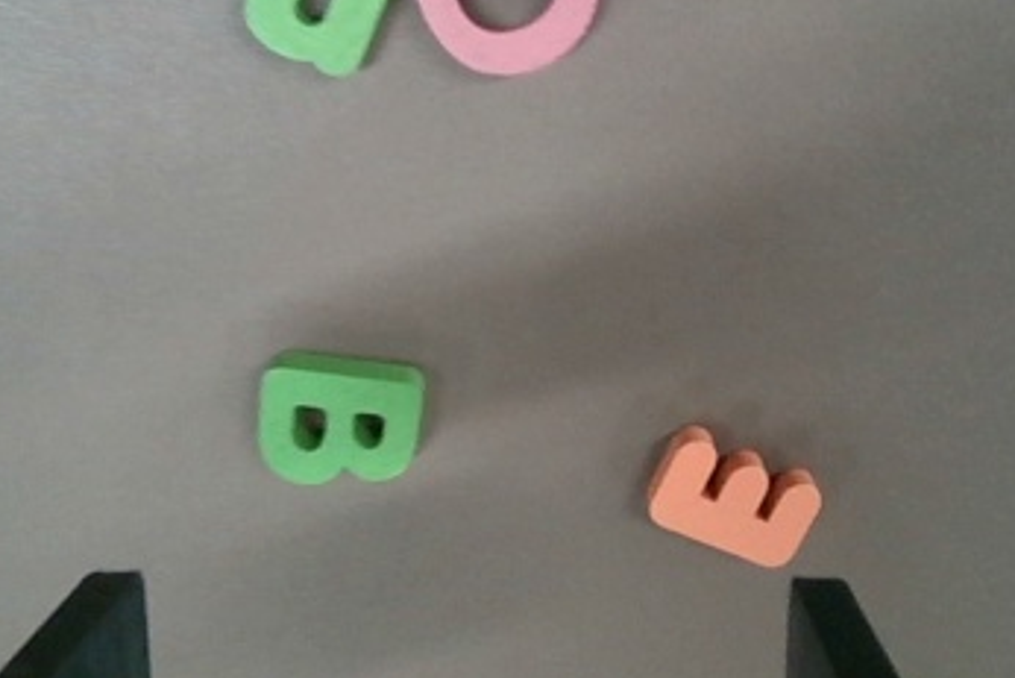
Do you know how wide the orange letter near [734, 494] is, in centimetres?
2.1 cm
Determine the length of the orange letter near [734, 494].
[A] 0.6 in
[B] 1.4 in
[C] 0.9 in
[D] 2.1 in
B
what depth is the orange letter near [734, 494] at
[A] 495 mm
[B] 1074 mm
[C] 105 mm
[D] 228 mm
D
